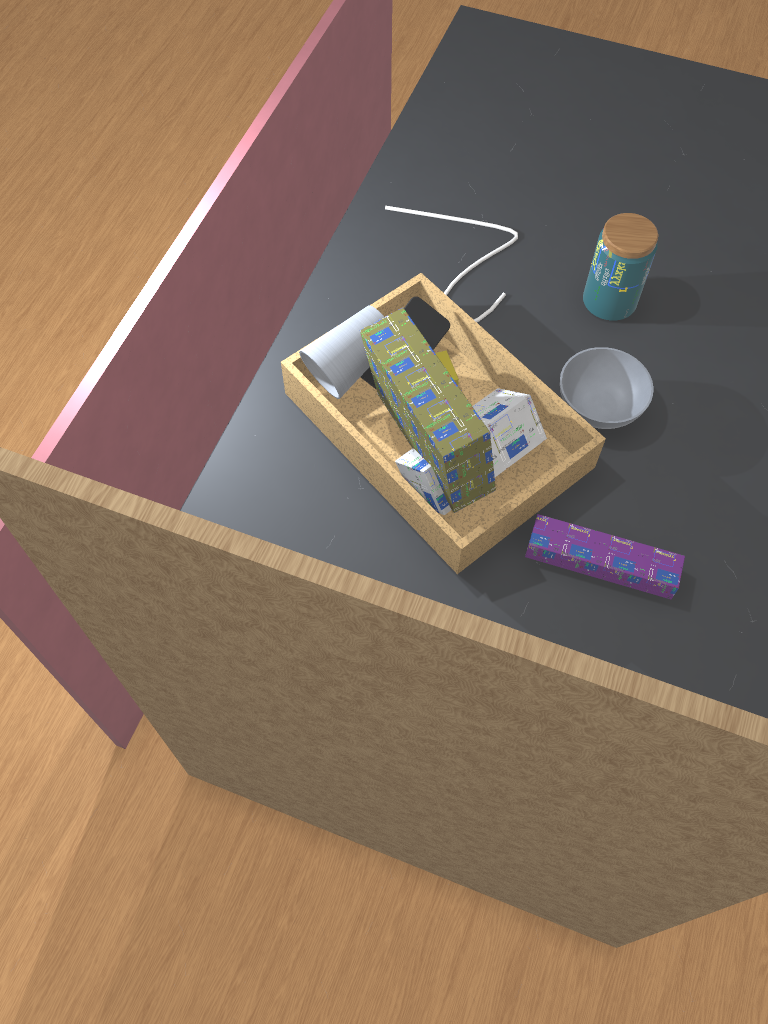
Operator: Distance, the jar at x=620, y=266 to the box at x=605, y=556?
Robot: about 1.4 ft
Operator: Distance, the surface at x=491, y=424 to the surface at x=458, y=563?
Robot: about 0.6 ft
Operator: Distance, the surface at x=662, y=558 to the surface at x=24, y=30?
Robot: about 8.7 ft
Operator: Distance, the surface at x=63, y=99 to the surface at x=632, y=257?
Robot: about 6.7 ft
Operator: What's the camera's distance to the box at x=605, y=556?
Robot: about 4.1 ft
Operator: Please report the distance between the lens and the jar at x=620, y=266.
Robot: about 4.5 ft
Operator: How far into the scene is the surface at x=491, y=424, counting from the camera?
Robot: about 4.2 ft
